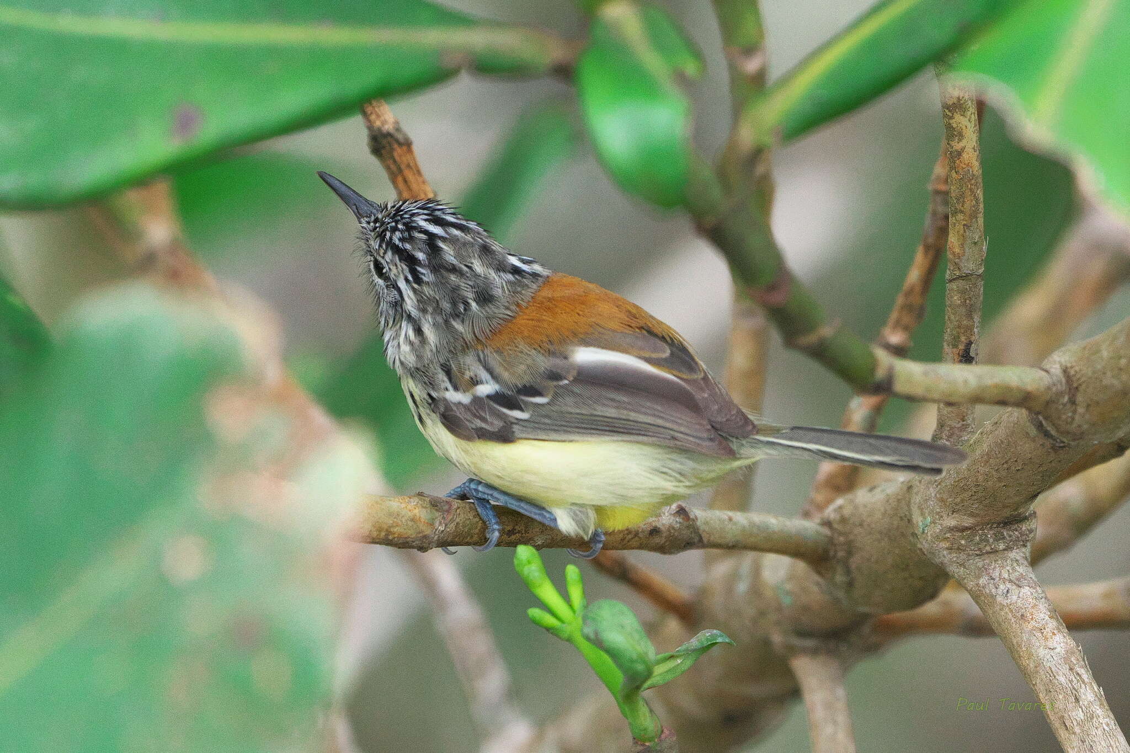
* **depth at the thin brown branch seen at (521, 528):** 217 mm
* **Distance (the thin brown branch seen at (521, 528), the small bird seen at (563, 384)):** 27 mm
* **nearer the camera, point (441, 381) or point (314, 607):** point (314, 607)
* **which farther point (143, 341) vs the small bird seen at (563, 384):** the small bird seen at (563, 384)
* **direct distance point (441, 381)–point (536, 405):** 16 mm
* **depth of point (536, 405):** 233 mm
